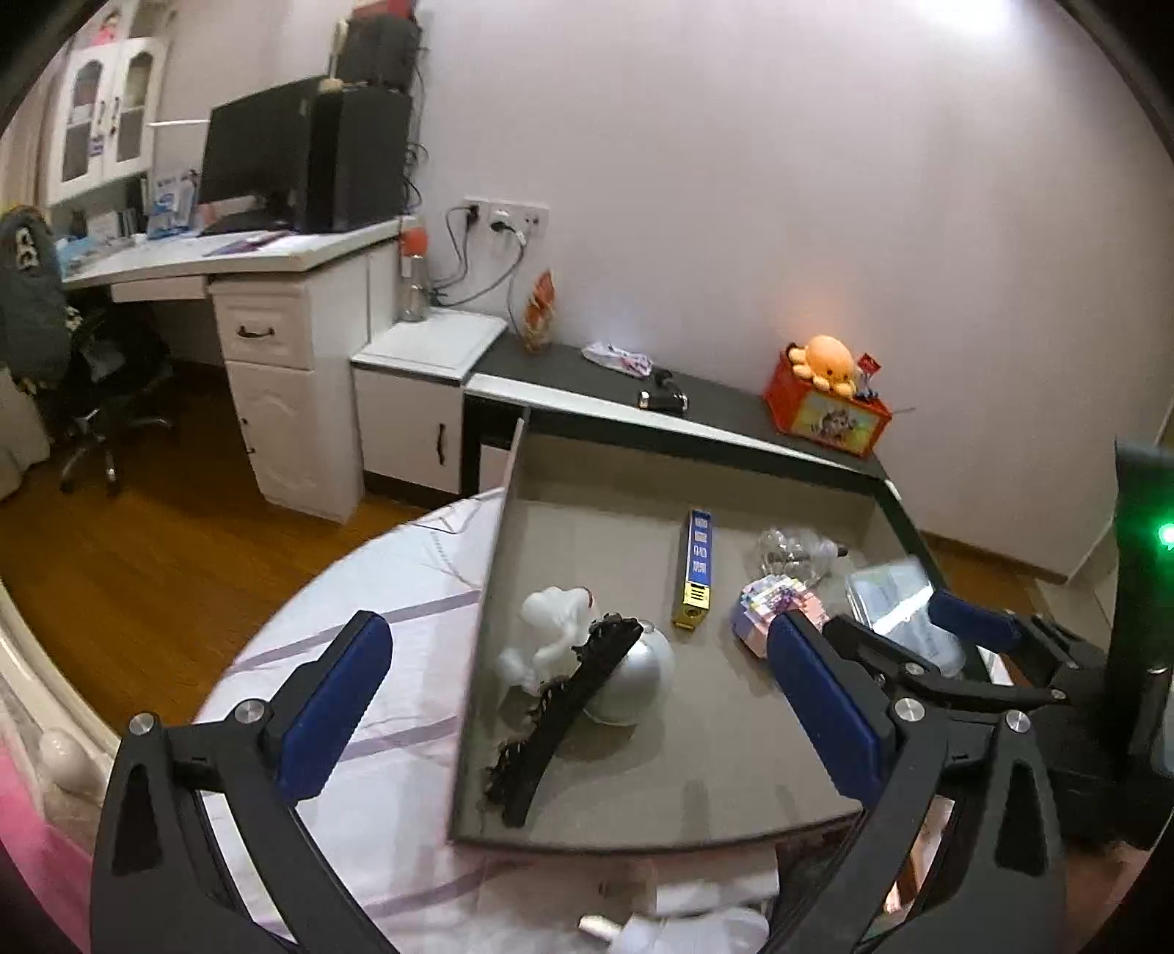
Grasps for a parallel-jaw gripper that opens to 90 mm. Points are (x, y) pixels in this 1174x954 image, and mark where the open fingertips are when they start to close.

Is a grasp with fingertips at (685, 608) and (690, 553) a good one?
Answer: No

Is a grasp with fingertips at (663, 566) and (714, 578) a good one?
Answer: Yes

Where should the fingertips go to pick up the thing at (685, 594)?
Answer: [[660, 565], [717, 580]]

